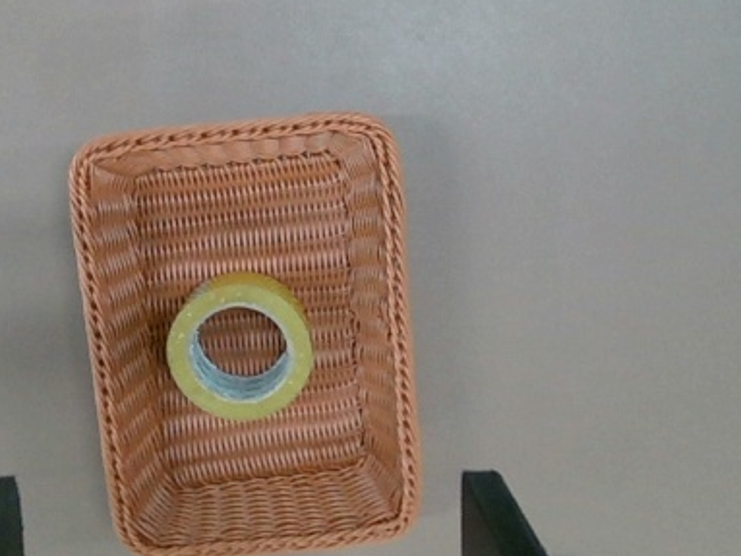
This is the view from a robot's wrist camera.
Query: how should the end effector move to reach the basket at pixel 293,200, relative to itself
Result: Right: 0.7 in, then up: 0.8 in, then forward: 17.6 in.
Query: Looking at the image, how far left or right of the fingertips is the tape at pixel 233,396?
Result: Left: 1.2 in.
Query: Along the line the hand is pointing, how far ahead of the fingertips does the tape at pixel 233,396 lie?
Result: About 16.6 in.
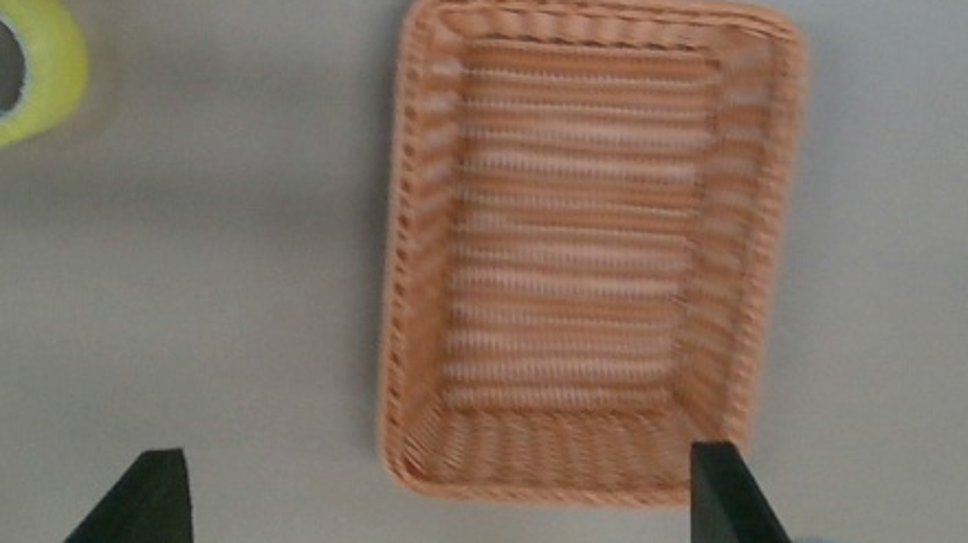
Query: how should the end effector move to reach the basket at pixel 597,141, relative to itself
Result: Right: 3.2 in, then up: 0.7 in, then forward: 16.5 in.
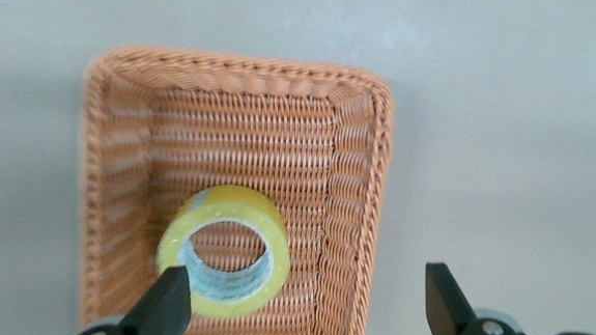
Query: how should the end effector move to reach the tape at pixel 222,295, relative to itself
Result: Left: 3.5 in, then down: 4.6 in, then forward: 7.4 in.
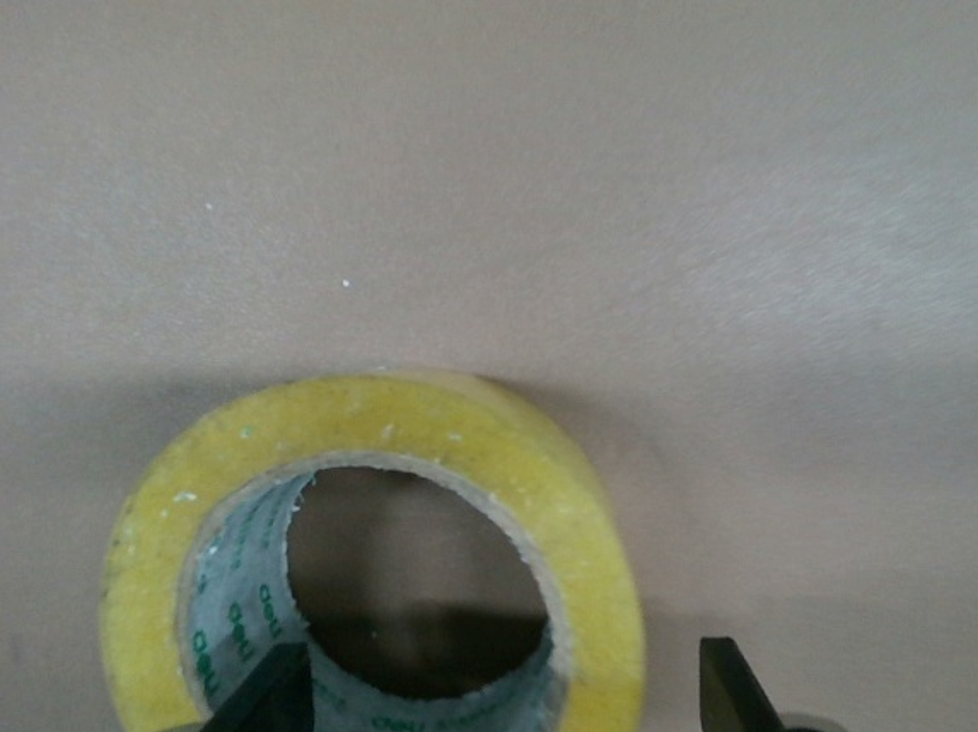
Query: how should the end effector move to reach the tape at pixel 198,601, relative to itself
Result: Left: 2.5 in, then up: 0.9 in, then back: 0.9 in.
